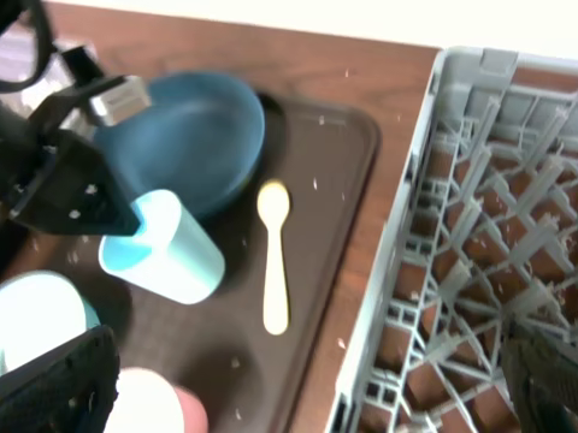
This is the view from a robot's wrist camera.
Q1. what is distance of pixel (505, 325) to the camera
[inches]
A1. Approx. 12.5 in.

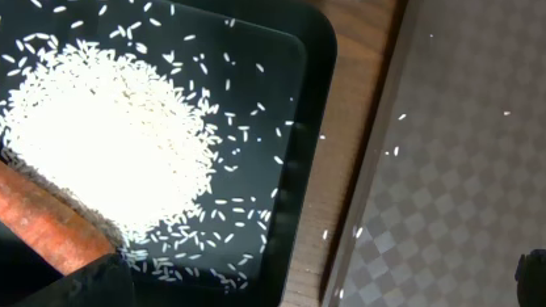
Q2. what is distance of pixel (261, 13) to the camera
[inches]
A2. Approx. 10.1 in.

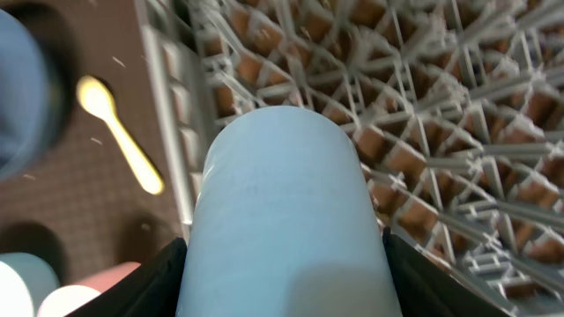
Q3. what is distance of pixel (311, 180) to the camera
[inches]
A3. Approx. 3.3 in.

